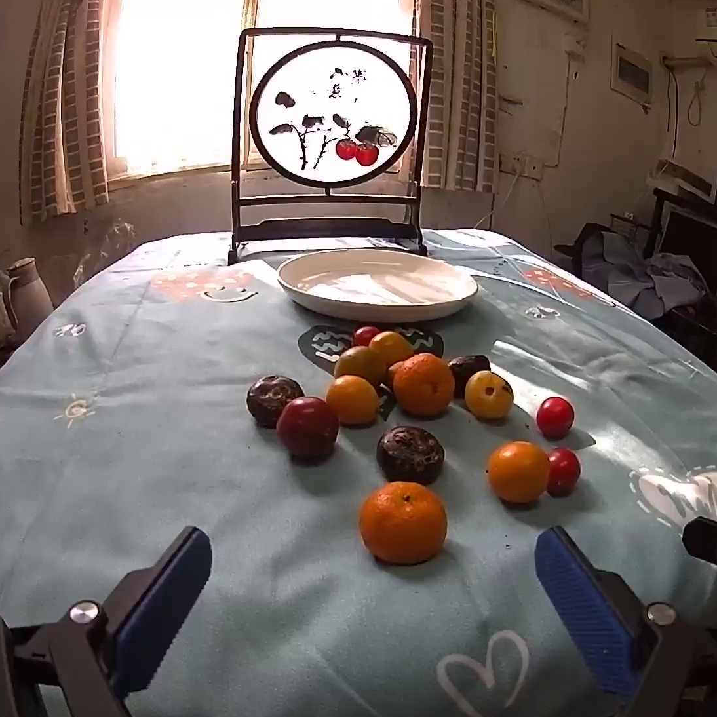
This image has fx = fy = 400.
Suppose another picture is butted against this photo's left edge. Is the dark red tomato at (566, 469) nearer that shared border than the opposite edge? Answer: no
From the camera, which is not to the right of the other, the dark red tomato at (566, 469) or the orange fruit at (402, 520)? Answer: the orange fruit
